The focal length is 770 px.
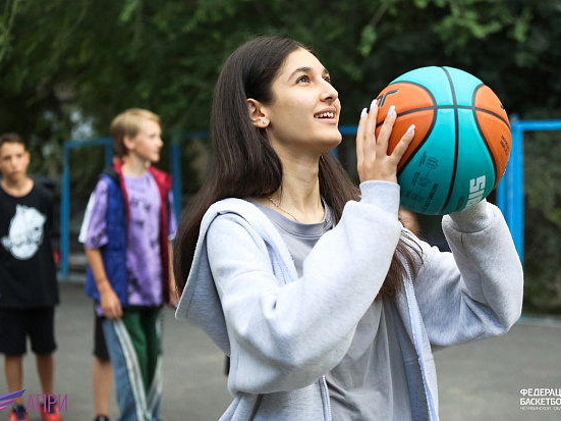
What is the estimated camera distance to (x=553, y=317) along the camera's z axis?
9.49 metres

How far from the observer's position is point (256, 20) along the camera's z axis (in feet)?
34.4

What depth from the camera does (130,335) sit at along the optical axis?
4982mm

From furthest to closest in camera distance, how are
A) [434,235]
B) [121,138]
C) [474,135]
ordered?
1. [434,235]
2. [121,138]
3. [474,135]

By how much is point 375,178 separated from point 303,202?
0.50 meters

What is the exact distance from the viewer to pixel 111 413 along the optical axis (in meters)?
5.87

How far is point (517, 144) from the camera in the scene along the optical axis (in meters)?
9.29

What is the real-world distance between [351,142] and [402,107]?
361 inches

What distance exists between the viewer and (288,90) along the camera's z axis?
7.55 feet

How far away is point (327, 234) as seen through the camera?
191cm

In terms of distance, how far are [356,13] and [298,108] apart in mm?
8670

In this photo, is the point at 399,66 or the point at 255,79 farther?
the point at 399,66

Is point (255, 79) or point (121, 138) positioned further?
point (121, 138)

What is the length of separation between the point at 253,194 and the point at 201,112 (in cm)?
846

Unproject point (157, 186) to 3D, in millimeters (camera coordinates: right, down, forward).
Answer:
(-846, -168, 5320)

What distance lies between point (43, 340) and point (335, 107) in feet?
13.7

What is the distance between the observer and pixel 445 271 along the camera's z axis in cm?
239

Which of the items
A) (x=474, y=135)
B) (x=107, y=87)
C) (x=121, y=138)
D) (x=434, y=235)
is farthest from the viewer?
(x=107, y=87)

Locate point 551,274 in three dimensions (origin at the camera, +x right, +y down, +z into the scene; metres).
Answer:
(3.35, 0.79, 9.49)

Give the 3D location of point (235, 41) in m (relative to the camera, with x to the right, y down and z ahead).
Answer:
(-0.57, -2.17, 9.90)

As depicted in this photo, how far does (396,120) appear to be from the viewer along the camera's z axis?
2.06 meters

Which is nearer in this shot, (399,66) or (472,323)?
(472,323)

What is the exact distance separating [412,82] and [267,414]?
1017 mm
